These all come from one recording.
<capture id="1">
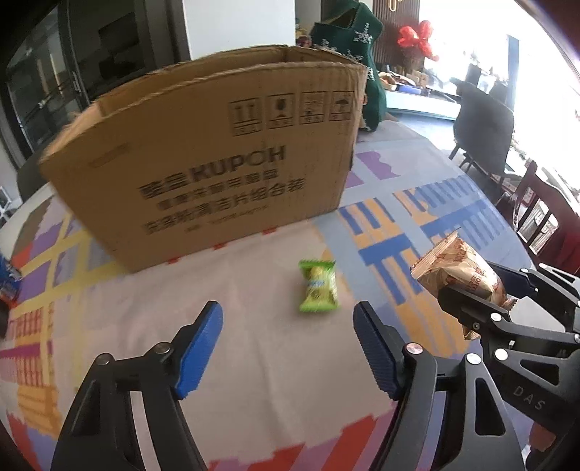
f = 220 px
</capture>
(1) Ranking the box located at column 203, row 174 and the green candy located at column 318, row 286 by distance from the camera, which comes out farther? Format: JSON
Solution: {"estimate": "green candy"}
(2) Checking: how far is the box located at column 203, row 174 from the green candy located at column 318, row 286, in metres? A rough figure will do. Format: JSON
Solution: {"estimate_m": 0.12}
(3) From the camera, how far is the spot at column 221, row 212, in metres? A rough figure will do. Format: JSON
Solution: {"estimate_m": 0.17}
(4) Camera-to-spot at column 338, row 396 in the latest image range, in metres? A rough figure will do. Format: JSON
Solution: {"estimate_m": 0.13}
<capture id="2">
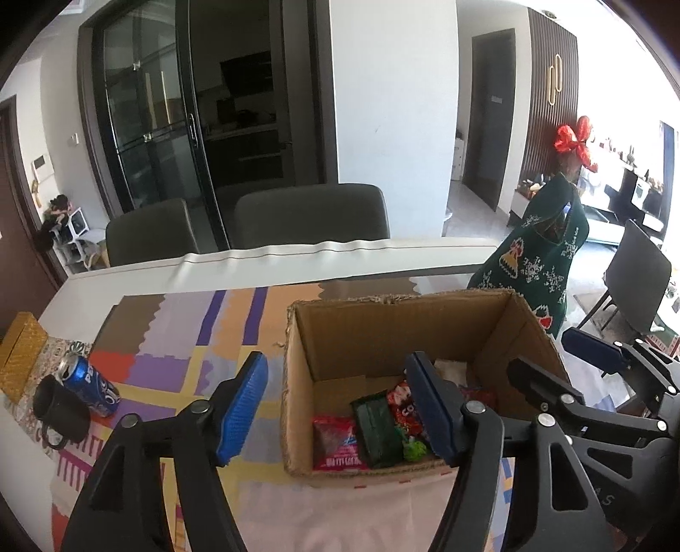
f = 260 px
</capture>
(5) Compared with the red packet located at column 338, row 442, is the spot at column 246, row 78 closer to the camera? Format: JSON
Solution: {"estimate": false}
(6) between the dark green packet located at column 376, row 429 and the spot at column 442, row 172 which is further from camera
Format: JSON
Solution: {"estimate": "spot at column 442, row 172"}
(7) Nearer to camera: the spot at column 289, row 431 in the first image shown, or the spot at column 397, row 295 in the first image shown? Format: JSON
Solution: {"estimate": "spot at column 289, row 431 in the first image shown"}
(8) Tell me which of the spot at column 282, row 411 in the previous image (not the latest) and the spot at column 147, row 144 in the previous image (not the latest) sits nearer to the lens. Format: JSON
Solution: {"estimate": "spot at column 147, row 144 in the previous image (not the latest)"}
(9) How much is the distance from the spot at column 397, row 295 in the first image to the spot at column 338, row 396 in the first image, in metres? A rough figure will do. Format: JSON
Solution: {"estimate_m": 0.10}
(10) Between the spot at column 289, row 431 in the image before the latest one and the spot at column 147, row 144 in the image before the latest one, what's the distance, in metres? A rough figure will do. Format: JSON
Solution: {"estimate_m": 0.21}
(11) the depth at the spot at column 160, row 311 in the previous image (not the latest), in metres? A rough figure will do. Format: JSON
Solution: {"estimate_m": 0.17}
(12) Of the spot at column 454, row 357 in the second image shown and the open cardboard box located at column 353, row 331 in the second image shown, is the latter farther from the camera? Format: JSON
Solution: {"estimate": false}
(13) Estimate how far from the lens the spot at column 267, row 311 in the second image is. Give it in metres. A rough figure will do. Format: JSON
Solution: {"estimate_m": 0.44}
